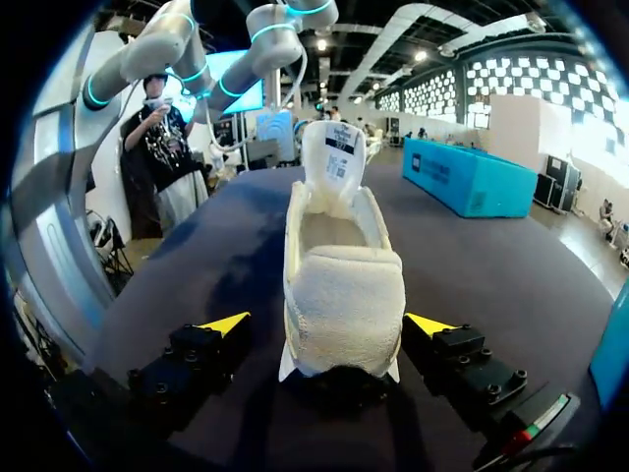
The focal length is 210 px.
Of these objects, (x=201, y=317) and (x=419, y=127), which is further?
(x=419, y=127)

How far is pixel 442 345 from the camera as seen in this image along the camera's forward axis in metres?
0.066

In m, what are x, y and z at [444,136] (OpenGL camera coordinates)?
(3.803, 3.445, -5.337)

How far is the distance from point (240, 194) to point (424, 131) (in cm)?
696.0

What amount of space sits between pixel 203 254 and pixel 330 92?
8.232m

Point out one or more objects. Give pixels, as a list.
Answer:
- white shoe (344, 285)

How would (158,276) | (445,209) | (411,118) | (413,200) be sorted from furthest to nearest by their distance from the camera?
(411,118) → (413,200) → (445,209) → (158,276)

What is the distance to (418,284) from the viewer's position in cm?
22.6

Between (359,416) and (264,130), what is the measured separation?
3.263 m

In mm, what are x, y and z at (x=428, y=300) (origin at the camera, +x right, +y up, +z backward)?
(111, -65, -203)

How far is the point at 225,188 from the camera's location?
62.9cm

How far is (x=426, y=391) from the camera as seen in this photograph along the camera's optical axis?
11.8 cm

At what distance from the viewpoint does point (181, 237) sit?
33.7 cm

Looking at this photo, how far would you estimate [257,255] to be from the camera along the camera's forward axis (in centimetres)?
28.6

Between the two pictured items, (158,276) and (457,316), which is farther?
(158,276)

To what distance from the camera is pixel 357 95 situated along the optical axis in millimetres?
6212

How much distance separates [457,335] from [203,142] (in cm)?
427.9

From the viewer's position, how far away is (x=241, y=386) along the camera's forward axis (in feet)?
0.413
